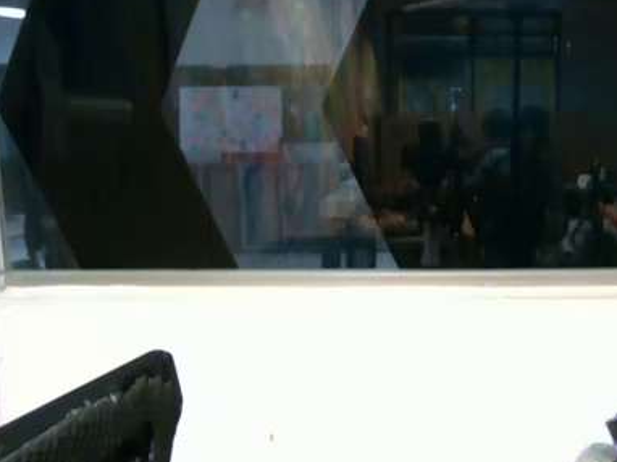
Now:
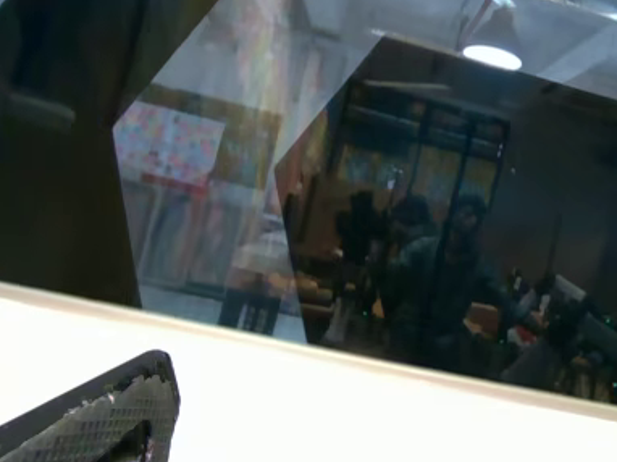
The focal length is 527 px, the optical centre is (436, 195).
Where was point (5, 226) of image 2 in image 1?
[98, 221]
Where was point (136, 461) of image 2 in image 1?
on the gripper
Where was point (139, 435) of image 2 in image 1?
on the gripper
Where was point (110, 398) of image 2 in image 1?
on the gripper
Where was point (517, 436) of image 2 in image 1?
out of view
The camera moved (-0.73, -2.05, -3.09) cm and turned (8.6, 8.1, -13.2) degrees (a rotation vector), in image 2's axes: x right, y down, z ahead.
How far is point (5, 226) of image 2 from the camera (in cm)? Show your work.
Match in image 1: (98, 221)
Lens distortion: too large to triangulate
Depth by eye ≈ 59.9 cm
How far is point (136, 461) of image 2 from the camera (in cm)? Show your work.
Match in image 1: it moves with the camera, so can't triangulate
Depth by eye ≈ 8.4 cm
